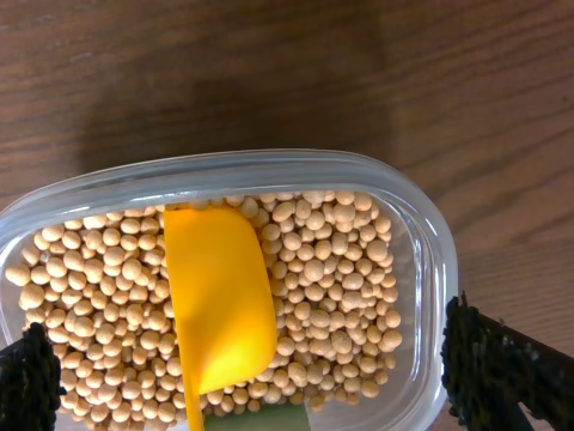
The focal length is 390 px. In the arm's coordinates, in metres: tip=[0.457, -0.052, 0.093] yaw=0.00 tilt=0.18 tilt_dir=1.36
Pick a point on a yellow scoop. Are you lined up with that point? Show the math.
Yellow scoop: pixel (218, 273)
Where the gripper would land: (233, 295)
Offset right in the image ≈ -0.005 m
Offset up in the image ≈ 0.007 m
Image right, in the arm's axes = (cos(yaw), sin(yaw)) = (cos(0.00), sin(0.00)) = (1.000, 0.000)
Image up, in the arm's axes = (-sin(yaw), cos(yaw)) = (0.000, 1.000)
Move = offset right × image right + offset up × image up = -0.005 × (1.000, 0.000) + 0.007 × (0.000, 1.000) = (-0.005, 0.007) m
Goal = tip + move = (0.457, -0.052) + (-0.005, 0.007) = (0.452, -0.045) m
Distance to move = √((-0.005)² + 0.007²) = 0.009 m
Lined up (within 0.02 m)? 0.009 < 0.02, so yes
